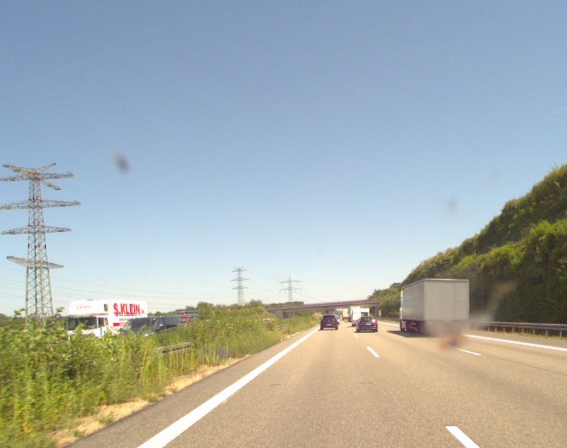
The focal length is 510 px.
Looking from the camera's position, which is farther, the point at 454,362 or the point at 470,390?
the point at 454,362

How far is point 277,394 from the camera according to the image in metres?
9.71

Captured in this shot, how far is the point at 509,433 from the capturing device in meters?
5.86

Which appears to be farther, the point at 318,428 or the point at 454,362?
the point at 454,362

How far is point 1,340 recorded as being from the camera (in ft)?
25.7

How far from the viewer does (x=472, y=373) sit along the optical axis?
12152mm

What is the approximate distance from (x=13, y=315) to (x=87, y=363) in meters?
1.95

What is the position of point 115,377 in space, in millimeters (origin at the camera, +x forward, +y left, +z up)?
(10009, 3281, -2997)

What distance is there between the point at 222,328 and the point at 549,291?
2639 cm

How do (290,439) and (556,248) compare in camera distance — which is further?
(556,248)

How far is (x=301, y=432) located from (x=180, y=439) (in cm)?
154

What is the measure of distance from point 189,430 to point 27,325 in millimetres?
4037

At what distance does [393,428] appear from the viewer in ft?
21.1

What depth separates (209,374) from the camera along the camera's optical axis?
45.6 feet

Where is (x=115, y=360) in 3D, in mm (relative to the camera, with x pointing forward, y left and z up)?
(10048, 3280, -2673)

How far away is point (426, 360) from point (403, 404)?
843cm

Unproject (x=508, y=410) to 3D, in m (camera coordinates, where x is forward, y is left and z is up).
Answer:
(7.37, -3.53, -2.86)

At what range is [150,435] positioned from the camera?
6.53 meters

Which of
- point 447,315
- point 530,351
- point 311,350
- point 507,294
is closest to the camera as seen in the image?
point 530,351

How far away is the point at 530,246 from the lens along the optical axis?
1675 inches

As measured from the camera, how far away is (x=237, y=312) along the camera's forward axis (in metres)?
22.4

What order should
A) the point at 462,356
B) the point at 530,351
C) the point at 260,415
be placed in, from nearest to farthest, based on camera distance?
the point at 260,415
the point at 462,356
the point at 530,351

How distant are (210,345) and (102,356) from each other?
8.42 meters
